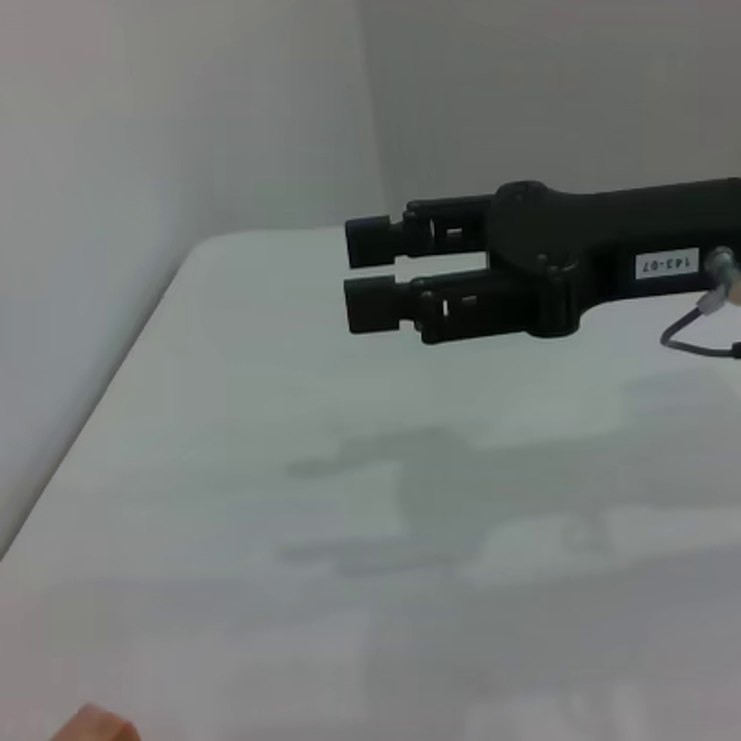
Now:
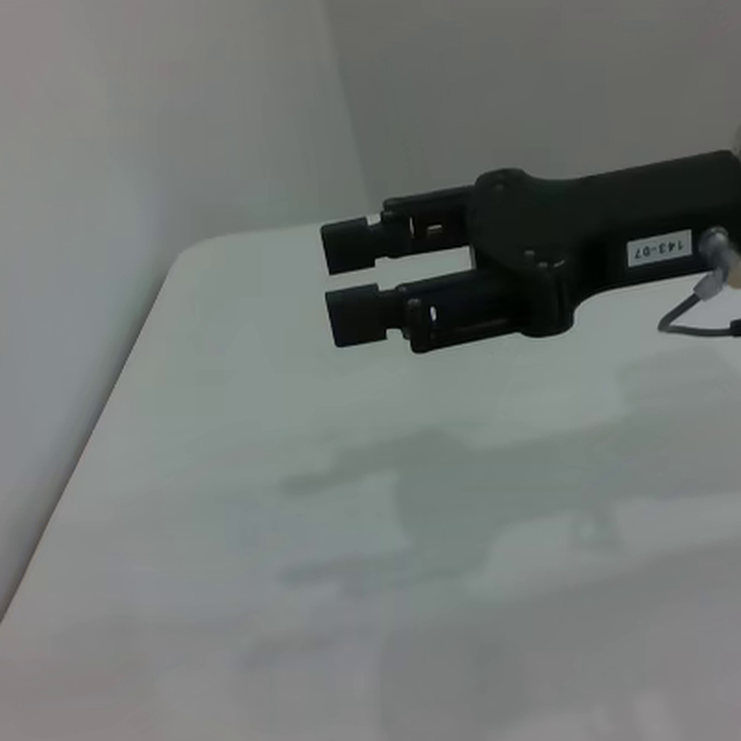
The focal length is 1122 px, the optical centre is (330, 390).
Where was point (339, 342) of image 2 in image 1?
[352, 329]
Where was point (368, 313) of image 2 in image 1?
[383, 302]
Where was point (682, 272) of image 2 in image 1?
[687, 288]
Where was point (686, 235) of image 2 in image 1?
[693, 253]
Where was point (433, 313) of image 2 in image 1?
[445, 307]
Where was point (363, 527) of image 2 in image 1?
[361, 516]
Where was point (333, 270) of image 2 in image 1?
[354, 264]
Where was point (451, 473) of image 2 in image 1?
[451, 471]
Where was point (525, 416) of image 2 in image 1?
[527, 422]
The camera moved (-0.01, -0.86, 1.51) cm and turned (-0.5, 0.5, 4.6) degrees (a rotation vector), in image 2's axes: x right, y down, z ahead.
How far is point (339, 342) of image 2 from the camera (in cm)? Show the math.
Same point in image 1: (352, 329)
Lens distortion: small
With the camera's turn undone = (352, 329) rotated by (0.5, -0.5, -4.6) degrees = (337, 318)
Parallax in y = 318 - 342 = -24 px
Pixels from centre = 318 - 390 = -72 px
Depth = (focal length * move down - pixels from centre * move ahead) / parallax = (1122 * (-0.86) - (-72) * 1.51) / (-24) = (-964.92 - (-108.72)) / (-24) = -856.2 / (-24) = 35.7 cm
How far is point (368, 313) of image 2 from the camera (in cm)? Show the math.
Same point in image 1: (383, 302)
Lens distortion: small
With the camera's turn undone = (383, 302) rotated by (0.5, -0.5, -4.6) degrees = (366, 289)
Parallax in y = 289 - 313 = -24 px
Pixels from centre = 289 - 390 = -101 px
Depth = (focal length * move down - pixels from centre * move ahead) / parallax = (1122 * (-0.86) - (-101) * 1.51) / (-24) = (-964.92 - (-152.51)) / (-24) = -812.41 / (-24) = 33.9 cm
